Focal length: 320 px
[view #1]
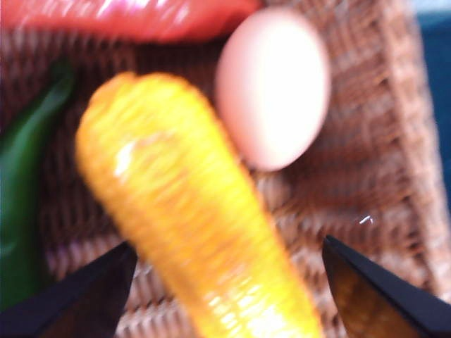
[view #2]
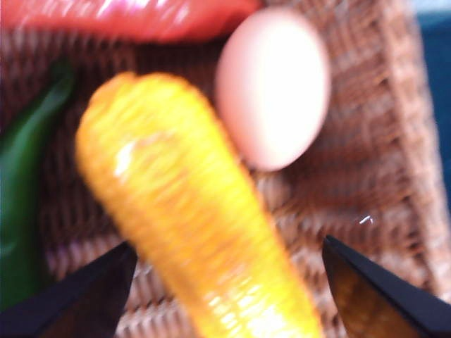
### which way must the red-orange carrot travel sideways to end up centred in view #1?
Right

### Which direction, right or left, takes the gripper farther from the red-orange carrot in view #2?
Right

